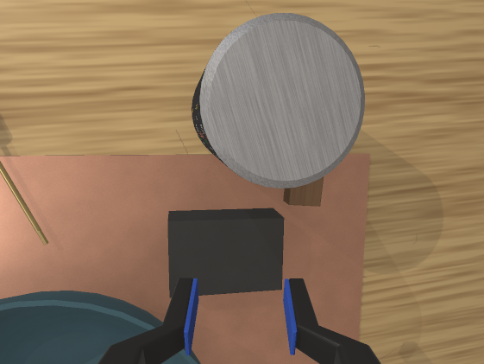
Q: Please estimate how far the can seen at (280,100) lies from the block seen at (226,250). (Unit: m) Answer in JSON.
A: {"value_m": 0.122}
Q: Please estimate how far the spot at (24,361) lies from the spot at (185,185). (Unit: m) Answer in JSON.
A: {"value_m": 0.165}
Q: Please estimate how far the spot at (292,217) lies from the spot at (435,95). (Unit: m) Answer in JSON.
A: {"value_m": 0.147}
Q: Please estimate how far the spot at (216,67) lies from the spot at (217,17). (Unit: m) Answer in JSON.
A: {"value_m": 0.123}
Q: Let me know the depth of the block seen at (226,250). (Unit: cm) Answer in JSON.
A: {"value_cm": 24.7}
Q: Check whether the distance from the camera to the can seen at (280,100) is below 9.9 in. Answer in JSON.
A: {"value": true}
